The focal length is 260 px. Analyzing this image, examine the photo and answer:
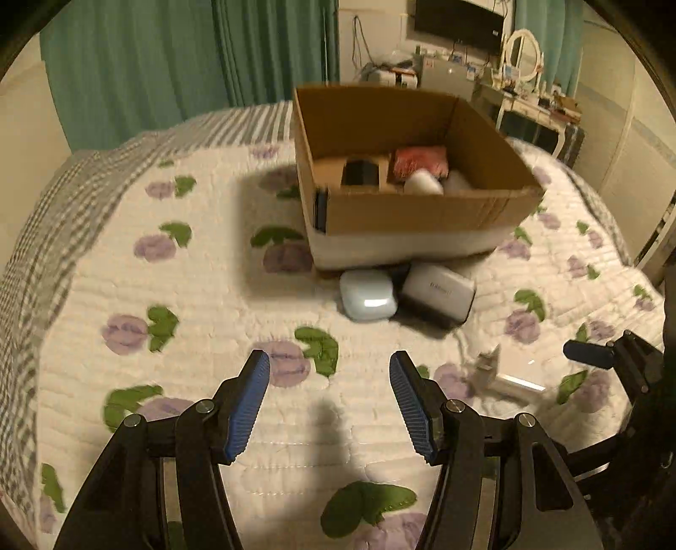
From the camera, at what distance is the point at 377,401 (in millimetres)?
168

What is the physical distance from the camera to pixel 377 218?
0.540 feet

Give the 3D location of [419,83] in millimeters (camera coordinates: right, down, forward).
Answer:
(585, -1323, 1206)

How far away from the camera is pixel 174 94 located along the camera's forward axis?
0.92 meters

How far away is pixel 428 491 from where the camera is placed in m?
0.11

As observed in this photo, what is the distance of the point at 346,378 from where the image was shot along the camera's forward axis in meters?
0.18

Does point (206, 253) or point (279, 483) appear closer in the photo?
point (279, 483)

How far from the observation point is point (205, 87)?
1214mm

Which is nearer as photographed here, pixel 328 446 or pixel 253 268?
pixel 328 446

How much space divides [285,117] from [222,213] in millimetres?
251

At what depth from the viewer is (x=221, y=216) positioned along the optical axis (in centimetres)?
25.6

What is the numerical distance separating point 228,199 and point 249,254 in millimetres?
90

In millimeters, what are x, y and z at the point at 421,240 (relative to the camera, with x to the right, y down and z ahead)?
(73, -38, 194)

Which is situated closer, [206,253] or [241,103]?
[206,253]

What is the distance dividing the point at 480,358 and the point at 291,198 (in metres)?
0.25

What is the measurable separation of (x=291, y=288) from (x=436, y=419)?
0.562ft

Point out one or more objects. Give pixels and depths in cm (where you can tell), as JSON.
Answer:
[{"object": "checked blanket", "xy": [34, 237]}, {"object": "cardboard box", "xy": [427, 212], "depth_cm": 16.4}, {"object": "light blue case", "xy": [367, 294], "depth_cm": 21.1}, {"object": "red packet", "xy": [421, 160], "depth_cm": 28.0}, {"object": "TV", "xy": [457, 18]}, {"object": "white charger", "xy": [502, 376], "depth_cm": 16.1}]

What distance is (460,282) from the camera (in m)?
0.20
